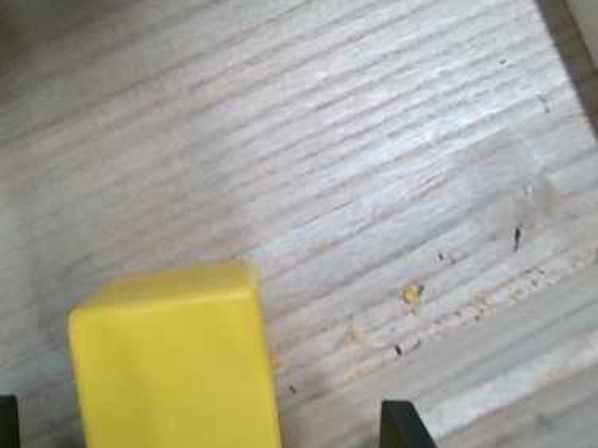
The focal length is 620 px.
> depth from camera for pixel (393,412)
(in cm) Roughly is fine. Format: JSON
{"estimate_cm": 14}
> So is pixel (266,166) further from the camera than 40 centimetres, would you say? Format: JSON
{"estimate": false}
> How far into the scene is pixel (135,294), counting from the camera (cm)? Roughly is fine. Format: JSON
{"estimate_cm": 16}
